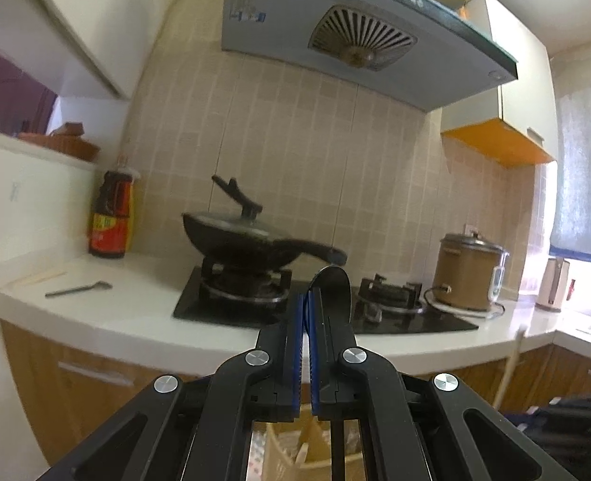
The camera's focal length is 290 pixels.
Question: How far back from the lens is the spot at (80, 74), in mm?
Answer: Around 553 millimetres

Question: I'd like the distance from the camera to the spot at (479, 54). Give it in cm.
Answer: Around 57.9 centimetres

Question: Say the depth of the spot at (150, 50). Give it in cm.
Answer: Around 79.4 centimetres

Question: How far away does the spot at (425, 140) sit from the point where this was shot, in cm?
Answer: Around 109.7 centimetres

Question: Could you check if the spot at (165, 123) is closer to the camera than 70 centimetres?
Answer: No

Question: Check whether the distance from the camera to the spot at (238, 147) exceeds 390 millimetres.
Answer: Yes

